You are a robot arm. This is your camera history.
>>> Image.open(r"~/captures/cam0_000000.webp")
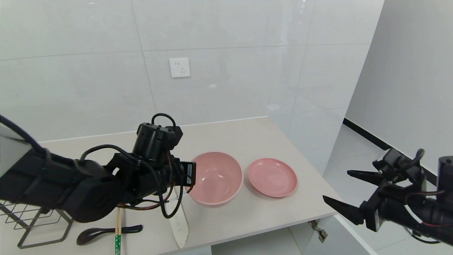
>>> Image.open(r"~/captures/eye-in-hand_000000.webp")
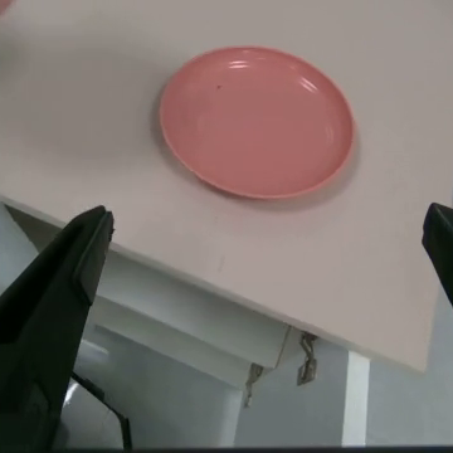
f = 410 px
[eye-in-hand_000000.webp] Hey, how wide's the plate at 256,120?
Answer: 16.6 centimeters
